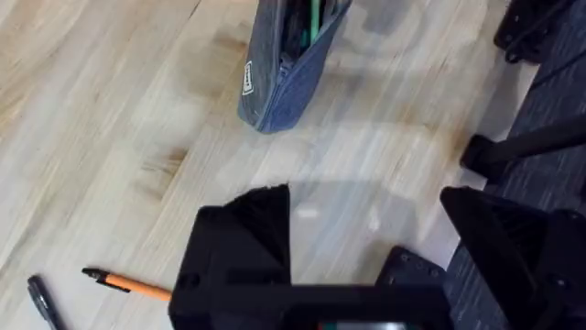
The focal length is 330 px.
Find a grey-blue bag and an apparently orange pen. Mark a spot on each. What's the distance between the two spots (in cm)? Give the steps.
Grey-blue bag: pixel (281, 78), depth ≈ 35.0 cm
Apparently orange pen: pixel (111, 280), depth ≈ 41.1 cm
Difference across the image ≈ 31.4 cm
Depth difference = 41.1 − 35.0 = 6.1 cm
Distance = √(difference across the image² + depth difference²) = √(31.4² + 6.1²) = 32.0 cm
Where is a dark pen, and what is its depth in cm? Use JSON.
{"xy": [39, 294], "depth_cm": 40.8}
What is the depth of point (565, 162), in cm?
124.6
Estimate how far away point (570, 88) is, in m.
1.226
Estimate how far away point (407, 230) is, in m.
0.418
